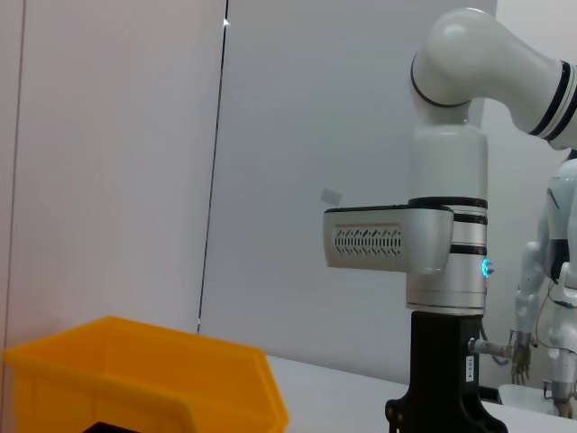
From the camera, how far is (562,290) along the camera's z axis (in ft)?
5.664

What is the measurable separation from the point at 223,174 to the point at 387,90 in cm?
28.4

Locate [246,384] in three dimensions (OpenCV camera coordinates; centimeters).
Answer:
(-3.4, 15.9, 52.9)

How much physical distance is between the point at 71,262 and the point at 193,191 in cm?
27.1

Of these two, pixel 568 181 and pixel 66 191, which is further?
pixel 568 181

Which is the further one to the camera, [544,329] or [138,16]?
[544,329]

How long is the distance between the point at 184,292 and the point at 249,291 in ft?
0.339

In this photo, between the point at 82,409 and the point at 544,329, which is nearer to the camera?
the point at 82,409

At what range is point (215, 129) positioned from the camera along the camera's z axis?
879mm

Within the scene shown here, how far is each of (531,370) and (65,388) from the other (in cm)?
229.5

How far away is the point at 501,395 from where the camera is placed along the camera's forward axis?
2.123 m

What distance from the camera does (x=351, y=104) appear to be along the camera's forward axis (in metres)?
0.821

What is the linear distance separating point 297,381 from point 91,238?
0.347 metres

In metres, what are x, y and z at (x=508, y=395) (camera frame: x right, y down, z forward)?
(0.860, 0.674, 2.114)

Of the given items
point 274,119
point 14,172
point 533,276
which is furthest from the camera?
point 533,276

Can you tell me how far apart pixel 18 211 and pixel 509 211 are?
2321mm

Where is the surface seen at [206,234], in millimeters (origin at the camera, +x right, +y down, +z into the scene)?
(-124, 26, 891)

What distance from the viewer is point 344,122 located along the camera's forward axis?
2.706 ft

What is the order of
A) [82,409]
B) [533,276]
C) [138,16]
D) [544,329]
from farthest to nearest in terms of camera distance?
[533,276] → [544,329] → [138,16] → [82,409]

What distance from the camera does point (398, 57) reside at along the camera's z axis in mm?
799

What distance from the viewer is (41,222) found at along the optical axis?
1.794 ft

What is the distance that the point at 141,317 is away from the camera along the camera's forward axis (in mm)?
737

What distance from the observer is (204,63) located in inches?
32.23
